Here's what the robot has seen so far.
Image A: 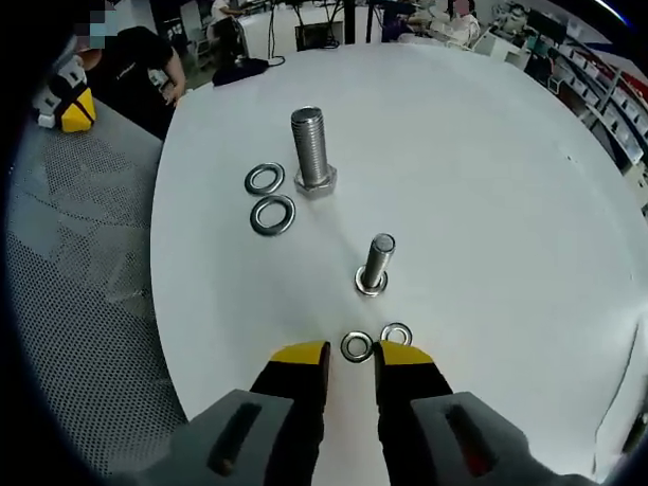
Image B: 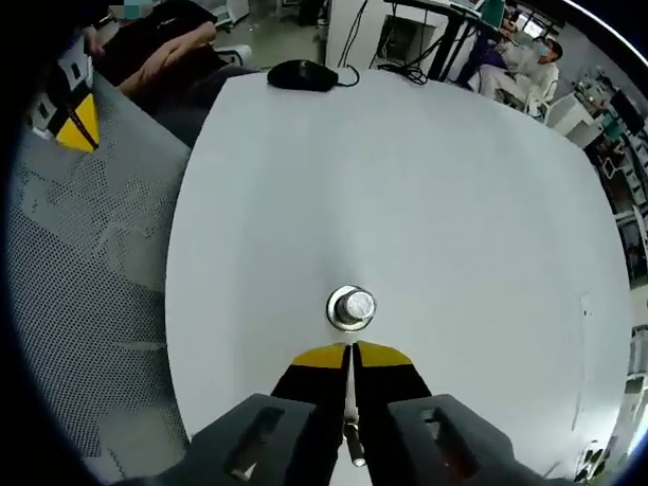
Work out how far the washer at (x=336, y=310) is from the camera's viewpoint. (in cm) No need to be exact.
18 cm.
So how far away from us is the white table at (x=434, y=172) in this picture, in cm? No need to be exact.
23 cm.
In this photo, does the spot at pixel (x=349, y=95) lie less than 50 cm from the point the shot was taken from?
Yes.
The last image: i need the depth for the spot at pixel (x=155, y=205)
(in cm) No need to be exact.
21 cm.
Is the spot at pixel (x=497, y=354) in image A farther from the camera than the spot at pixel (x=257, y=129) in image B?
No.
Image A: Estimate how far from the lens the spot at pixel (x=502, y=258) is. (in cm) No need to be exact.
14 cm.
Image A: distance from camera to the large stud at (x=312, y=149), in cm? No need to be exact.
13 cm.
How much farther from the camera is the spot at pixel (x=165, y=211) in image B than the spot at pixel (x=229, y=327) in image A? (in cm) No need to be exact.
9 cm.
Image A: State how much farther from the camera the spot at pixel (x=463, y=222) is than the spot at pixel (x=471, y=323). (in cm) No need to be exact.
3 cm.
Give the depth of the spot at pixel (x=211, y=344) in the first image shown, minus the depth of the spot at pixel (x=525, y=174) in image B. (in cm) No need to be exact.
-12 cm.
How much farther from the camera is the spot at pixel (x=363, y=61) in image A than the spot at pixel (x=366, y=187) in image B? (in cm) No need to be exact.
9 cm.
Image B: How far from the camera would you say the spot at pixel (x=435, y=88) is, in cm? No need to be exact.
30 cm.
